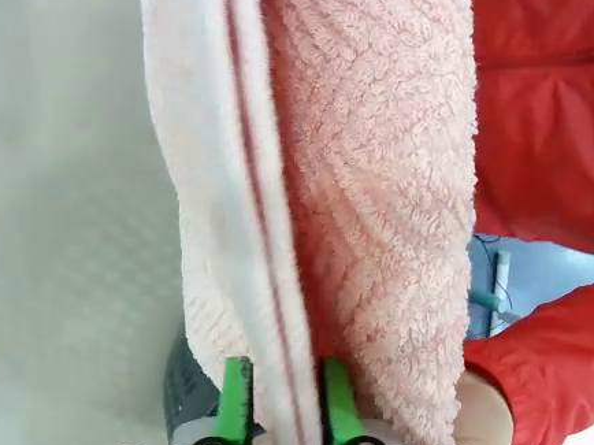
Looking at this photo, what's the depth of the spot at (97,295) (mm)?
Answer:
About 485 mm
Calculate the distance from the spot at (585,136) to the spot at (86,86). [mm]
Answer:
About 451 mm
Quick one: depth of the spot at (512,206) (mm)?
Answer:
About 440 mm
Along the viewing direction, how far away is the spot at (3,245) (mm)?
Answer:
About 437 mm
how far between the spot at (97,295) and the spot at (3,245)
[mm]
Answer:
About 113 mm
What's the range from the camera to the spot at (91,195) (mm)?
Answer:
About 468 mm
